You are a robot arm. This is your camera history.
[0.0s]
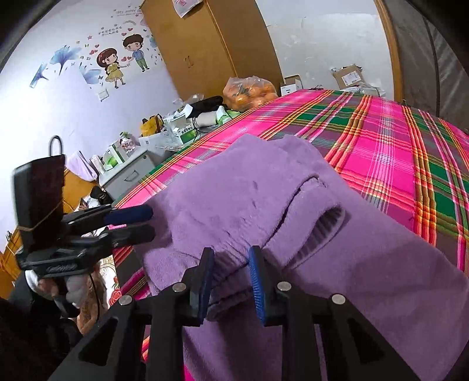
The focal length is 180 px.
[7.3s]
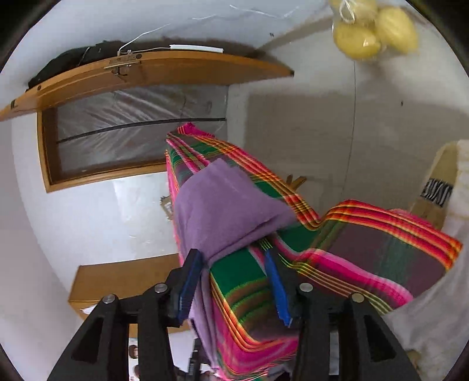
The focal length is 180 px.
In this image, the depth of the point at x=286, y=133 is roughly 1.020 m.
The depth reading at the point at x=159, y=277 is 1.581 m.
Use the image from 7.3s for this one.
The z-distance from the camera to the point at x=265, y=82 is 1.058 m.
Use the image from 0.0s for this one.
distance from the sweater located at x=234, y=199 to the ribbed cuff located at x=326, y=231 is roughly 0.085 m
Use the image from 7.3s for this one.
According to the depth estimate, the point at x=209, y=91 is 1.588 m from the camera.
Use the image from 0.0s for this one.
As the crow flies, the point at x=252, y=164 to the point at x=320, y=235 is 0.107 m.
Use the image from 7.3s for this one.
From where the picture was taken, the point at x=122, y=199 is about 1.471 m away.
